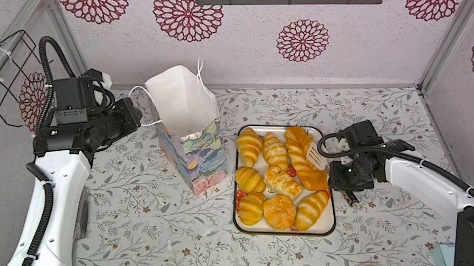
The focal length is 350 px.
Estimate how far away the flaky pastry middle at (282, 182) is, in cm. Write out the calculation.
True size ≈ 9.8 cm
Edges: (268, 170), (296, 195)
Size in pixels = √((296 - 268)² + (195 - 170)²) = 38 px
Depth = focal length · true size / size in pixels = 350 · 9.8 / 38 = 90.3 cm
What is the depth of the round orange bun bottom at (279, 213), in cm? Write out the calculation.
True size ≈ 8.8 cm
Edges: (279, 195), (279, 231)
Size in pixels = 231 - 195 = 36 px
Depth = focal length · true size / size in pixels = 350 · 8.8 / 36 = 85.6 cm
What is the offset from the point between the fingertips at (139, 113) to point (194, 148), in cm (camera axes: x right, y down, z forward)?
12.0, 8.2, 1.5
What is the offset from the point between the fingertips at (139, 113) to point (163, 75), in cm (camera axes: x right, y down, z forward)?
3.0, -9.8, 10.7
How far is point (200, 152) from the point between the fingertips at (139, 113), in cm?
17.0
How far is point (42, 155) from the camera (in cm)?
51.2
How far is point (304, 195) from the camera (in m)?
0.968
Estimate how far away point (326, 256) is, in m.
0.874
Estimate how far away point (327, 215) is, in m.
0.934
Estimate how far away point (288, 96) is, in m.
1.222
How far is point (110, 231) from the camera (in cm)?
91.5
